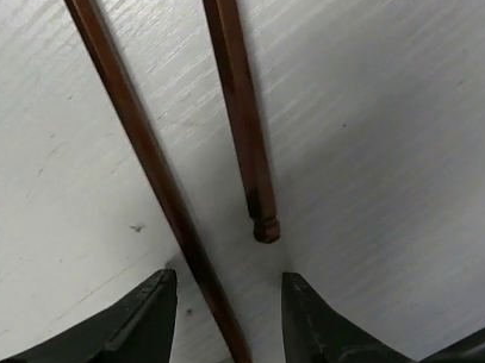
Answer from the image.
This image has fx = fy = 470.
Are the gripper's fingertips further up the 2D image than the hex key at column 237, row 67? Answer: no
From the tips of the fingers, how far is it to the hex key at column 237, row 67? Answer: around 2.6 in
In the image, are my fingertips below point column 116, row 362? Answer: no
